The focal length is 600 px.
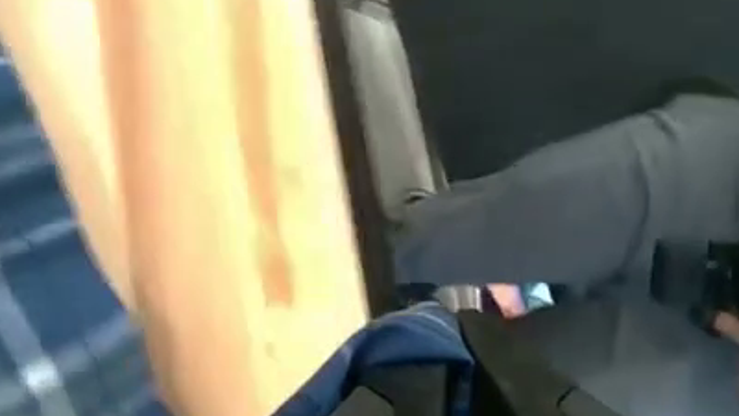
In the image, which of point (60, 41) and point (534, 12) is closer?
point (60, 41)

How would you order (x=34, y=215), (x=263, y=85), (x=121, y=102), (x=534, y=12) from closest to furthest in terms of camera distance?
(x=34, y=215) → (x=121, y=102) → (x=263, y=85) → (x=534, y=12)

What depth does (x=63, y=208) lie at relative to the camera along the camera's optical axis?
0.149 m

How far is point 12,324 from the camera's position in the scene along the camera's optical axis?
0.437ft

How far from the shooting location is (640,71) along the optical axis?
1.569 metres

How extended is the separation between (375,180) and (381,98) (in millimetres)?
1636

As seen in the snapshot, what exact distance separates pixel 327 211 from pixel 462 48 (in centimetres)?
174.3

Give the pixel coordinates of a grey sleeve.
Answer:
[616,193]

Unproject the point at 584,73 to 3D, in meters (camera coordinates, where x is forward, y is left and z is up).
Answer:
(1.661, -0.603, 0.377)

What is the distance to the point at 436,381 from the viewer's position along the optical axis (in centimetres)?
7.4

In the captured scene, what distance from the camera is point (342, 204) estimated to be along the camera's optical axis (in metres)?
0.235

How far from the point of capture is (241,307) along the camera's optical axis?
0.183 meters

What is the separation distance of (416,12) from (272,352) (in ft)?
6.203

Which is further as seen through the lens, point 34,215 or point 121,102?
point 121,102

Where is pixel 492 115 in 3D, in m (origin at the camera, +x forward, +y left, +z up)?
(1.823, -0.375, 0.280)

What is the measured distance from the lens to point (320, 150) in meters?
0.231

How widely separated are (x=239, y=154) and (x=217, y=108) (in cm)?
1.6

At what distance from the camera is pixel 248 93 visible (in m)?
0.209
